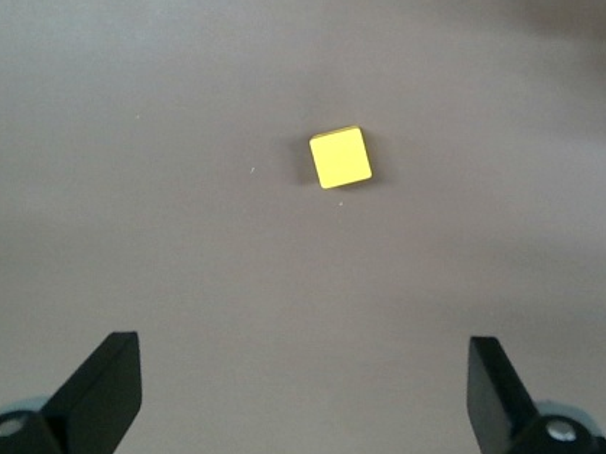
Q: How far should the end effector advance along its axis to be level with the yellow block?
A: 14.7 in more.
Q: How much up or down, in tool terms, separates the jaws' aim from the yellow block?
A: Move 0.2 in up.
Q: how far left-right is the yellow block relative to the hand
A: From here, 0.3 in right.
